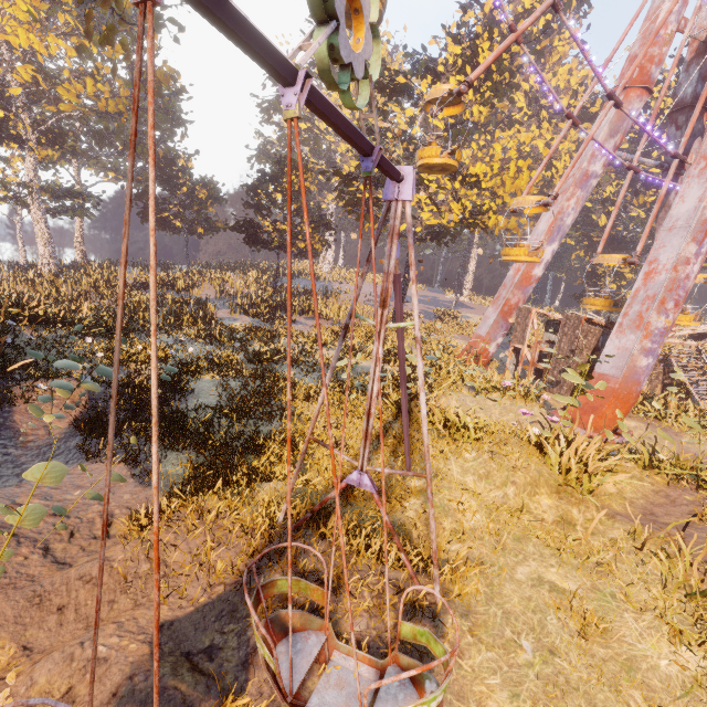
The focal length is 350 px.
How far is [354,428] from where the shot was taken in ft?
36.2

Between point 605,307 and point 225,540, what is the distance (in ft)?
61.3

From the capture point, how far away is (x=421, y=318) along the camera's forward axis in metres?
33.6

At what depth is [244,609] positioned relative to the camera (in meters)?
5.30

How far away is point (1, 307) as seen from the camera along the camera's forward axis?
44.3 ft

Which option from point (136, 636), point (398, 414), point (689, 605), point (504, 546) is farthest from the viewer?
point (398, 414)

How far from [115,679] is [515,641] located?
5.08m

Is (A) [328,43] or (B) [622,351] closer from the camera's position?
(A) [328,43]

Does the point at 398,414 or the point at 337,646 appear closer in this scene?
the point at 337,646

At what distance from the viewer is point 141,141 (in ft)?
110

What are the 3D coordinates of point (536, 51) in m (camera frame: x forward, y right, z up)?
(22.34, 11.56, 19.10)

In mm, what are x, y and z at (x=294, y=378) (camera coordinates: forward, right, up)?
(14688, -2456, -1033)

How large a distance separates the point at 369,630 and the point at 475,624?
1.57 m

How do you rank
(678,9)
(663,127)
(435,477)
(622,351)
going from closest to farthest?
(435,477) → (622,351) → (678,9) → (663,127)

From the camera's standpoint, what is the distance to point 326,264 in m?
63.0

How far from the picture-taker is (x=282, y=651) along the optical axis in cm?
440

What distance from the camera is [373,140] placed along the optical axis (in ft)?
83.2

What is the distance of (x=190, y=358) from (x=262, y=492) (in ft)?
32.7

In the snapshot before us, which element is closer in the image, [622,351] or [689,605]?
[689,605]

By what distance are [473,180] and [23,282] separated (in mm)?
31982

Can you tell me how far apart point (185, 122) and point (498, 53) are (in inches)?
1482

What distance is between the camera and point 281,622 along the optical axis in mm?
4629

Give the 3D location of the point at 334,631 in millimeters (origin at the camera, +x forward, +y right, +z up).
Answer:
(4898, -268, -3850)
